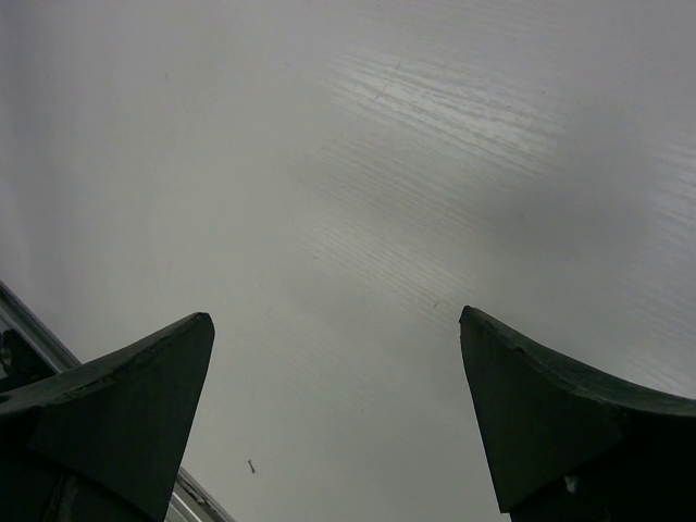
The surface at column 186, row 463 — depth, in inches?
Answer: ~16.1 in.
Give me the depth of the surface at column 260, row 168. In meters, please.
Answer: ~0.296 m.
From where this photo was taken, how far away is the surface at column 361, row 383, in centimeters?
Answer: ~28.1 cm.
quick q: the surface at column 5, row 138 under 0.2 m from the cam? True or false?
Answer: False.
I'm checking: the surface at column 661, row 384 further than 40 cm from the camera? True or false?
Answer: False.
